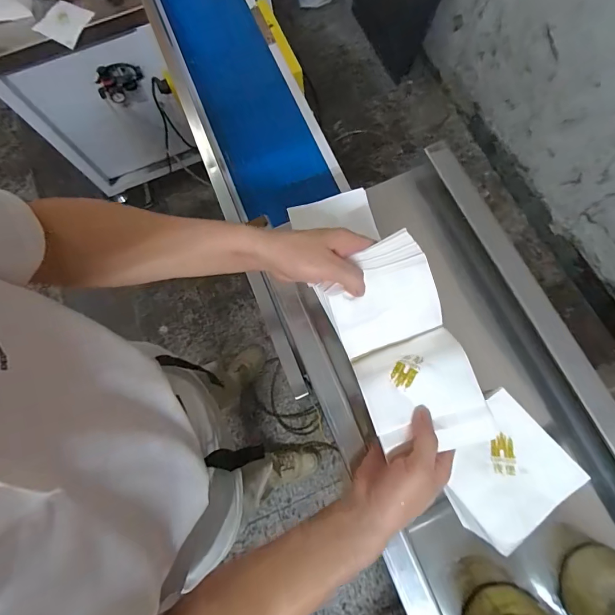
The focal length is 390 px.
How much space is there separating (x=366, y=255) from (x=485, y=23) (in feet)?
4.688

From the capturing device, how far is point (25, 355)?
0.950 feet

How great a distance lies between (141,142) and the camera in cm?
140.3

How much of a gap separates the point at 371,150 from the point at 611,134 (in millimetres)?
907

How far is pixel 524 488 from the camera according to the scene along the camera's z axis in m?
0.406

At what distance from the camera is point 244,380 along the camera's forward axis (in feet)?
4.896

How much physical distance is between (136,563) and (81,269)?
266mm

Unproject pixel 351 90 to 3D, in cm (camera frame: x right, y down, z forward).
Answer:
(22.4, -110.2, 188.1)

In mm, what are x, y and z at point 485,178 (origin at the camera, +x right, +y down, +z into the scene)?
(739, -540, 1551)

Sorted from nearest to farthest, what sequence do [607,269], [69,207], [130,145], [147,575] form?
[147,575], [69,207], [607,269], [130,145]

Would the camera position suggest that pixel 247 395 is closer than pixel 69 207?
No

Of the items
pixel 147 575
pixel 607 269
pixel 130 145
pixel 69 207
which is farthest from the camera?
pixel 130 145

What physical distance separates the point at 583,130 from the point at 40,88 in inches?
63.26

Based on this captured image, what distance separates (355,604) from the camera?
1.290 meters

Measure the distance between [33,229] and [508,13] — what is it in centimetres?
153.3

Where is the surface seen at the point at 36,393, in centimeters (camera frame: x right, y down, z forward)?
(-19.6, 6.1, 29.0)

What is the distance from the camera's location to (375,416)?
0.389 m

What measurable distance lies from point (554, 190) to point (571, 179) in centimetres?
8.4

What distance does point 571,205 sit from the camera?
49.82 inches

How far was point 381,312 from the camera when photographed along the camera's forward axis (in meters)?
0.400

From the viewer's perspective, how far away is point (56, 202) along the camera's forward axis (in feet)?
1.216

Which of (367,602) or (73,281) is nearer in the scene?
(73,281)
